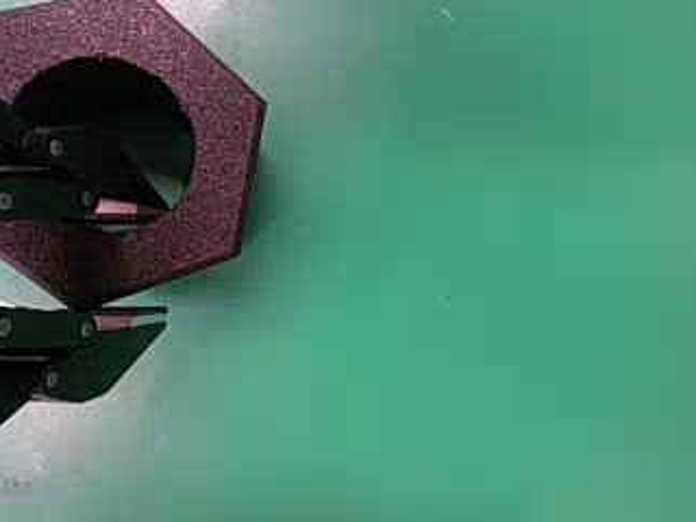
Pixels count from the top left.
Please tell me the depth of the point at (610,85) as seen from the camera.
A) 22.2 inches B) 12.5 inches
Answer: B
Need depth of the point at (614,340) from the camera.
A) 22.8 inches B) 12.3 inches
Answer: B
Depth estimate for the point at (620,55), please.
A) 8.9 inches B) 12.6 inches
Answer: B
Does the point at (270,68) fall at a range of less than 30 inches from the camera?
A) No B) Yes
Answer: B
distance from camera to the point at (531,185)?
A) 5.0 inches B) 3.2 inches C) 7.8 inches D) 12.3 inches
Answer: D
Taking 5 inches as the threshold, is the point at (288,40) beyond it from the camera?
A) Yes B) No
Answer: A
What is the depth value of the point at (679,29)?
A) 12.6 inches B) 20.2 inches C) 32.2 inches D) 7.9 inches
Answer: A
